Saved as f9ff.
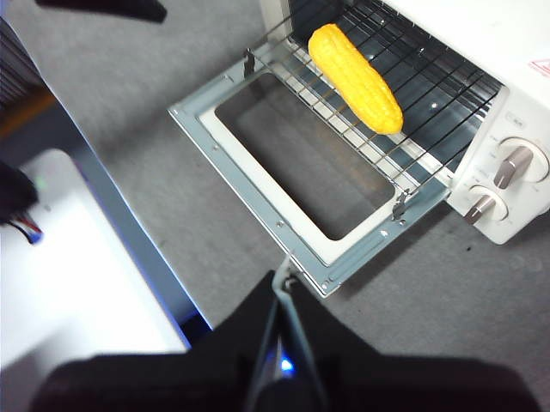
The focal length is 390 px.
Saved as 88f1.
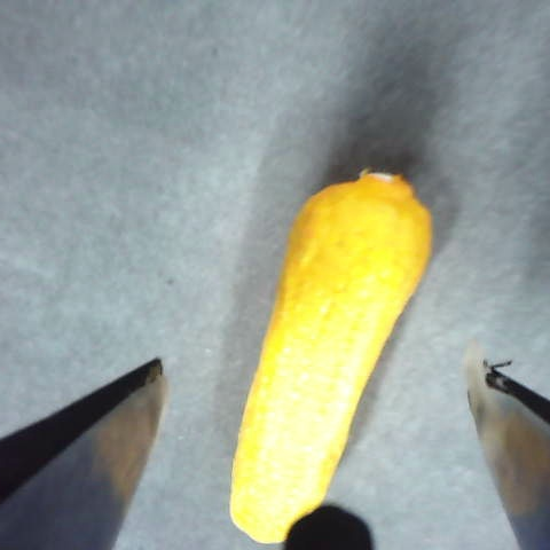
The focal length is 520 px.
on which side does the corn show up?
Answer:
right
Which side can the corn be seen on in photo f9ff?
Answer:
right
